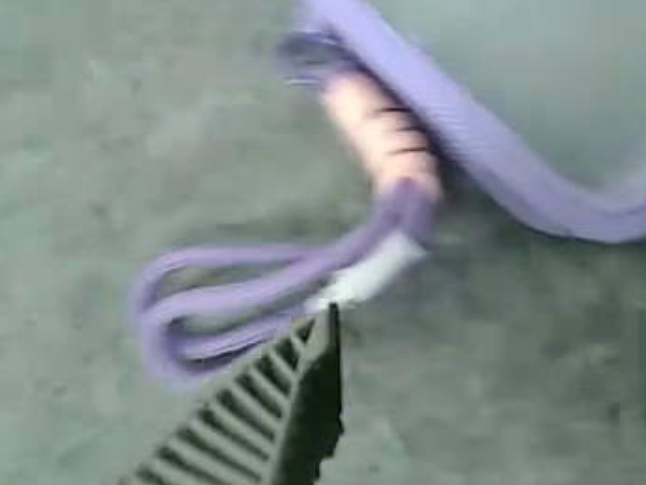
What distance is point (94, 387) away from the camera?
0.788ft

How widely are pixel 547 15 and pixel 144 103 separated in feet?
0.393

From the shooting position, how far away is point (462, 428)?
21.2 cm

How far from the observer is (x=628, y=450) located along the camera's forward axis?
0.200m

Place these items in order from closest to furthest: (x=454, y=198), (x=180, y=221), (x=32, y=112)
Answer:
(x=454, y=198) → (x=180, y=221) → (x=32, y=112)

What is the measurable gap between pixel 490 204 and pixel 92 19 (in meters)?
0.136

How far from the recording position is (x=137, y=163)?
250 millimetres

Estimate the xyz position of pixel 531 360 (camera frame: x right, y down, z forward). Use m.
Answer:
(0.052, 0.030, 0.210)

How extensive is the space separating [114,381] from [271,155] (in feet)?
0.245

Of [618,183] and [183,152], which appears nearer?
[618,183]

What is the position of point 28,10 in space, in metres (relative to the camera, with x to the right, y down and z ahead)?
(-0.092, -0.073, 0.272)

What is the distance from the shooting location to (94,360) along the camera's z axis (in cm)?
24.2

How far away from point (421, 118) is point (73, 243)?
106 mm

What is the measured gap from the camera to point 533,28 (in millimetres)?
227

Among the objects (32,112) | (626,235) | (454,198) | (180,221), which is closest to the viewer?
(626,235)

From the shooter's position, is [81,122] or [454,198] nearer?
[454,198]

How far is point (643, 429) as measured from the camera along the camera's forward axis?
0.200 m

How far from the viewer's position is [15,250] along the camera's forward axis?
0.255 meters

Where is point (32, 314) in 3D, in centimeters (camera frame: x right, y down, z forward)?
(-8.1, 2.0, 24.9)

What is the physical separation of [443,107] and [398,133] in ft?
0.044

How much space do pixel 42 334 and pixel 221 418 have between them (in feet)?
0.509

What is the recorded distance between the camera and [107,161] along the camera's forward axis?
0.253 meters
